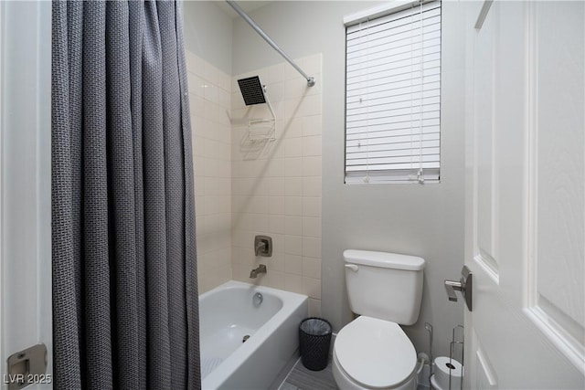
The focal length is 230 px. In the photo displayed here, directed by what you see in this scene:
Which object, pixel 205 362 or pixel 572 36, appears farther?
pixel 205 362

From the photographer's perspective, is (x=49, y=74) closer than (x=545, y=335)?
No

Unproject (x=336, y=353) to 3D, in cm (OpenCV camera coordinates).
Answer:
(20, 72, 105)

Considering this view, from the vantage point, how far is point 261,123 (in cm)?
182

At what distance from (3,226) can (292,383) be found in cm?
156

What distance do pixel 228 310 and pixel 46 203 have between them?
1.69 m

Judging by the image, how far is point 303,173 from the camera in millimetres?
1699

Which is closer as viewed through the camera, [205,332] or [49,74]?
[49,74]

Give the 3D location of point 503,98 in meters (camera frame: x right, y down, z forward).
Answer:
(0.38, -0.17, 0.42)

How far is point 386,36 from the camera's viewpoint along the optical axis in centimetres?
147

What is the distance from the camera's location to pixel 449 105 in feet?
4.30

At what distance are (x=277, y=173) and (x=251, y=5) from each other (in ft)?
4.39

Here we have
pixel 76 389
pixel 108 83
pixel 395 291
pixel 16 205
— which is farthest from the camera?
pixel 395 291

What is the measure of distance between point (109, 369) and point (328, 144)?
4.88 ft

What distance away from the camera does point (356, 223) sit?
1.54 metres

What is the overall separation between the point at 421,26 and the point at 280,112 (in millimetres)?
1024

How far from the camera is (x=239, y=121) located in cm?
193

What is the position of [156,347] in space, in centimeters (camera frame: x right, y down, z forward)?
(-36, 41, 62)

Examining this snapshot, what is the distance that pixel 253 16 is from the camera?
1867 millimetres

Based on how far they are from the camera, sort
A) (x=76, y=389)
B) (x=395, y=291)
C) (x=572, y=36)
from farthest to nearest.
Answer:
(x=395, y=291), (x=76, y=389), (x=572, y=36)

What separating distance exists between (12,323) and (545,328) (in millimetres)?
721

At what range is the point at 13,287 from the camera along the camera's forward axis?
13.3 inches

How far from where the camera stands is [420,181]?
4.53 feet
